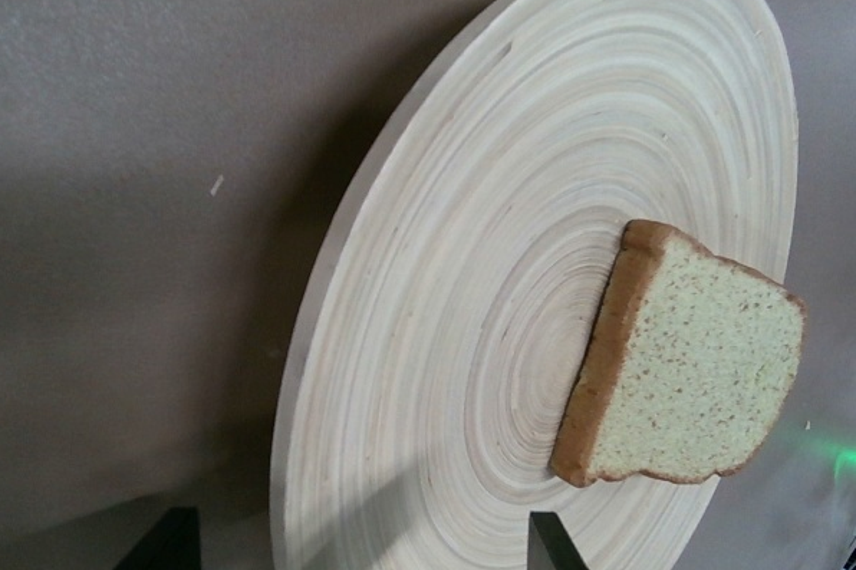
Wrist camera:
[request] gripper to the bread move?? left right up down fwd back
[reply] Right: 13.8 cm / up: 2.0 cm / forward: 9.0 cm.
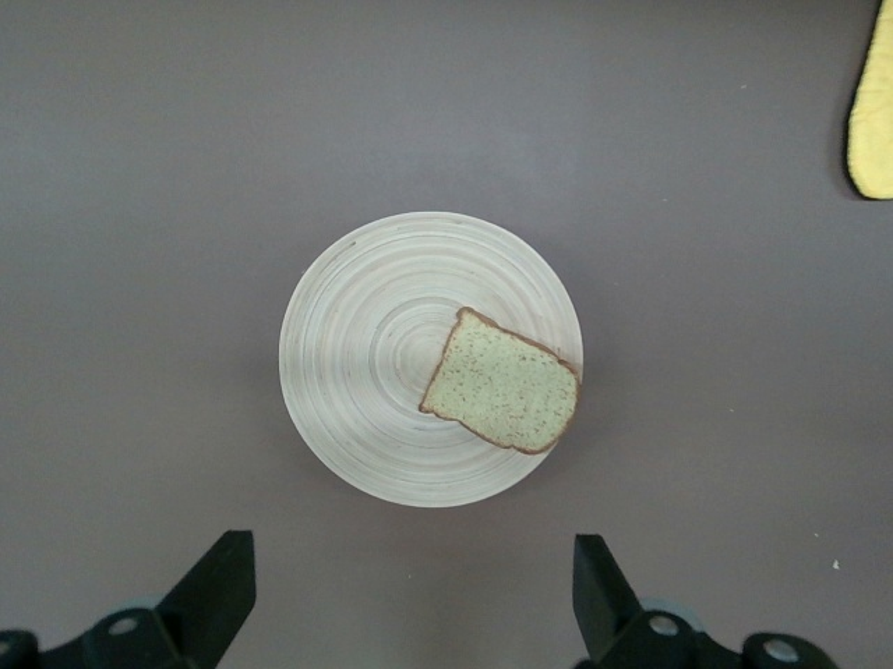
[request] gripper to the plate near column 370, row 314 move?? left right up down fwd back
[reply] Left: 7.1 cm / up: 5.5 cm / forward: 38.6 cm.
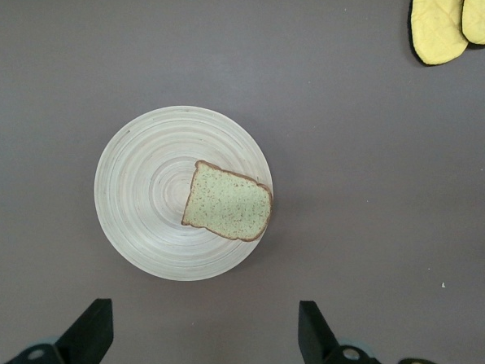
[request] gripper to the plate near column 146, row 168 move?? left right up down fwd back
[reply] Left: 12.9 cm / up: 6.2 cm / forward: 38.1 cm.
